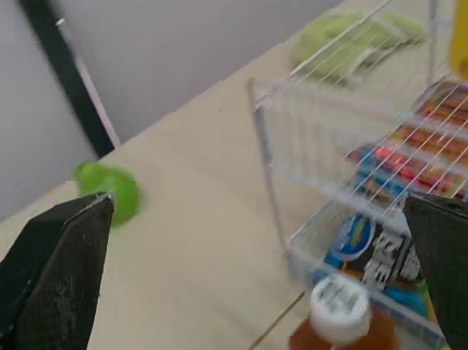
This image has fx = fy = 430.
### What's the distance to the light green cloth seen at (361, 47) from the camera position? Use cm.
65.1 centimetres

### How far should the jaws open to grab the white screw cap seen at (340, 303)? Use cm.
3.0 centimetres

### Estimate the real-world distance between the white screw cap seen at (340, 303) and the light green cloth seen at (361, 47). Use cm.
52.0 centimetres

